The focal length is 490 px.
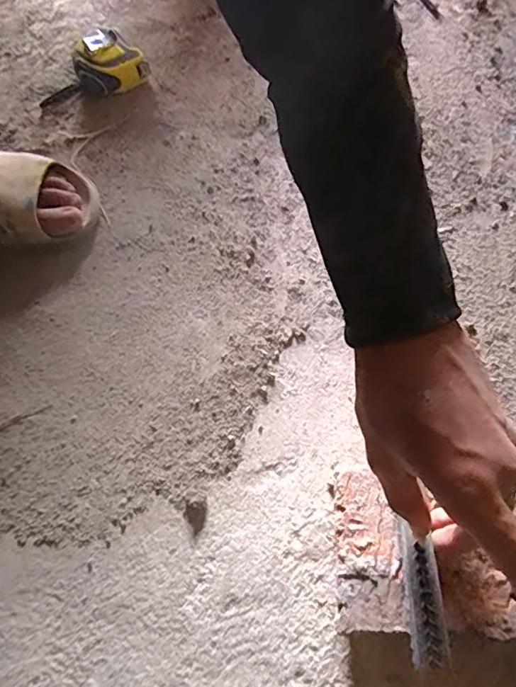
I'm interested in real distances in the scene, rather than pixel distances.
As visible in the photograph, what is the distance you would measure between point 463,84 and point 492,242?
0.216 metres

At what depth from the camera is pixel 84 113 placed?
572mm

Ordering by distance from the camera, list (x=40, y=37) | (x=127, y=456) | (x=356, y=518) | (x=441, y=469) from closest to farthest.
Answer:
(x=441, y=469) → (x=356, y=518) → (x=127, y=456) → (x=40, y=37)

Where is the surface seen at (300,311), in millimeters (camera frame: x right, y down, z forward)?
(38, -28, 439)

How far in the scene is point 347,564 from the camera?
302mm

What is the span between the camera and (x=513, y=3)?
594mm

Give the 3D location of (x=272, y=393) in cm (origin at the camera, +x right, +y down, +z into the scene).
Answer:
(1.2, 4.2, 40.8)

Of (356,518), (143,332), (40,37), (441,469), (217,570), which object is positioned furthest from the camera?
(40,37)

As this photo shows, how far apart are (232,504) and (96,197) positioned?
1.089 ft

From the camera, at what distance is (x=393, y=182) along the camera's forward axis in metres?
0.239

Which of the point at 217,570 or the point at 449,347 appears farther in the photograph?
the point at 217,570

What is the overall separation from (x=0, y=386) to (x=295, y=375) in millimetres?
254

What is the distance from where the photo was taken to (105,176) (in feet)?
1.691

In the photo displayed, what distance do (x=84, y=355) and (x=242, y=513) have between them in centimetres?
19.4

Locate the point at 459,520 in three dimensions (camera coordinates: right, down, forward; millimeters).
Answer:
(92, 80, 223)

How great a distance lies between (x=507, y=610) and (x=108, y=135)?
0.562 meters

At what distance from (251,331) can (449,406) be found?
0.740 feet

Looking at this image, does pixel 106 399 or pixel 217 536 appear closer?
pixel 217 536

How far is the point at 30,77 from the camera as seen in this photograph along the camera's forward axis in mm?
596

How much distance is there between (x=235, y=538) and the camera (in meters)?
0.358

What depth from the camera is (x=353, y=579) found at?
0.982ft

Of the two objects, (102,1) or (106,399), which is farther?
(102,1)

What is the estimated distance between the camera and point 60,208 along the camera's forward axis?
1.529ft
